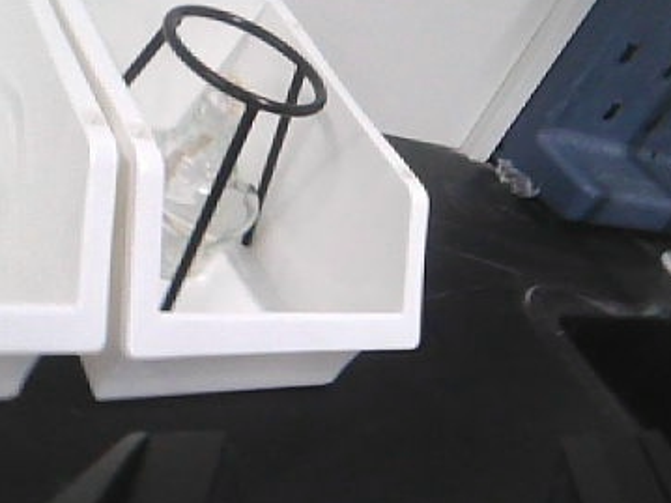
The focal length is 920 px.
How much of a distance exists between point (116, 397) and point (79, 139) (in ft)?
0.391

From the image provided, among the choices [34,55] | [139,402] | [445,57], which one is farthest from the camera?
[445,57]

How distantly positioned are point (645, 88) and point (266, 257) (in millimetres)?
475

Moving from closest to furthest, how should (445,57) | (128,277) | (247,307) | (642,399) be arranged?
1. (128,277)
2. (247,307)
3. (642,399)
4. (445,57)

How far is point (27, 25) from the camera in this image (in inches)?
15.50

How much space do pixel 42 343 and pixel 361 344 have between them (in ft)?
0.485

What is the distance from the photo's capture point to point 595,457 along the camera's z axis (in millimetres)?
112

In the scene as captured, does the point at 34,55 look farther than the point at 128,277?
Yes

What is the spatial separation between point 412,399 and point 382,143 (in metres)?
0.144

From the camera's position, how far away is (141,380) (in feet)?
1.318

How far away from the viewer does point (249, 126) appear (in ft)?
1.316

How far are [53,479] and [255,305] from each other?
0.530 ft

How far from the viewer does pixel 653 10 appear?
76.1 cm

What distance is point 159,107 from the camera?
1.745ft

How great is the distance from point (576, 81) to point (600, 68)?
2.6cm

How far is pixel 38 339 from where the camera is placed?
333 millimetres

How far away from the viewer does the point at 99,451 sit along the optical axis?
38.2cm

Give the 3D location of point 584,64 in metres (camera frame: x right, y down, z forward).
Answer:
(0.211, -0.158, 0.771)

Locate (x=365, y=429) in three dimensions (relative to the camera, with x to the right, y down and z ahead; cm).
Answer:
(1.5, 9.1, 46.8)

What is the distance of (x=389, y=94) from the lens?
0.741 metres

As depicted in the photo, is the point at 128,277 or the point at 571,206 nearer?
the point at 128,277

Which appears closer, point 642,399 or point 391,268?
point 391,268

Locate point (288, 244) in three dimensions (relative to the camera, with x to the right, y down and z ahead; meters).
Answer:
(-0.025, -0.004, 0.504)
